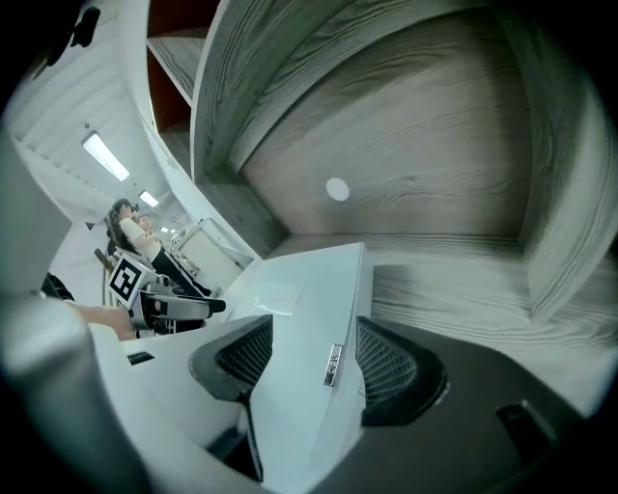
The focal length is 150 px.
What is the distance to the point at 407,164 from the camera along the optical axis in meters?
0.16

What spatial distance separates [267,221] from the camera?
19.81 inches

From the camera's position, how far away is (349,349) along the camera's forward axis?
114 millimetres

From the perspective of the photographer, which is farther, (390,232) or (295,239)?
(295,239)

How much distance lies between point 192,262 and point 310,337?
157.9 cm

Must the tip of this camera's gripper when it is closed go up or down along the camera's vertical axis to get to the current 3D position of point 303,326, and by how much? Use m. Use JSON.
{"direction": "down", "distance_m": 0.040}

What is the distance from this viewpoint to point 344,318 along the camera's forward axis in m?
0.14

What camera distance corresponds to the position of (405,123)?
12.5 centimetres

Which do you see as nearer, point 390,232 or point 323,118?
point 323,118

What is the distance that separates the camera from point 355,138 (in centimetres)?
17.6

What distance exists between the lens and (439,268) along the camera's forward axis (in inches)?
6.47

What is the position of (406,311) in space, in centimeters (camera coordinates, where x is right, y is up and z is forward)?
(12.3, -8.3, 15.8)

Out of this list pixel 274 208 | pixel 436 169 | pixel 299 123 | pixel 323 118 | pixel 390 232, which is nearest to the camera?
pixel 436 169

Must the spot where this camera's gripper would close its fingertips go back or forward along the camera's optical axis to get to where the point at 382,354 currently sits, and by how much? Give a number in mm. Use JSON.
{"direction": "back", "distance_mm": 44}

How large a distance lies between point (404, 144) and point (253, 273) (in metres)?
0.51

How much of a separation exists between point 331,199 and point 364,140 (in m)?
0.14

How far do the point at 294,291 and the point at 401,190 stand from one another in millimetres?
223

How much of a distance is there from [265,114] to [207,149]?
137 mm

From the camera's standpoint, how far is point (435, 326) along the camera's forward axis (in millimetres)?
123

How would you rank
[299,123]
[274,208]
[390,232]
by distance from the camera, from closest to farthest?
[299,123], [390,232], [274,208]

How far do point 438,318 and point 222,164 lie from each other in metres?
0.60

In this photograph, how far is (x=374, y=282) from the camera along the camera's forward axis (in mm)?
215

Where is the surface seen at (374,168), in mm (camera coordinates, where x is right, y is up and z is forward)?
(98, 118, 195)

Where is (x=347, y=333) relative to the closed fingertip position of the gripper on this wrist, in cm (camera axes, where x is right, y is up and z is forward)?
(4.3, -3.0, 1.9)

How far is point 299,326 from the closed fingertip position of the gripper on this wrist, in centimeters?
6.8

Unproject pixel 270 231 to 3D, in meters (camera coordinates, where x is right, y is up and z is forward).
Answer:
(-0.138, 0.055, 0.512)
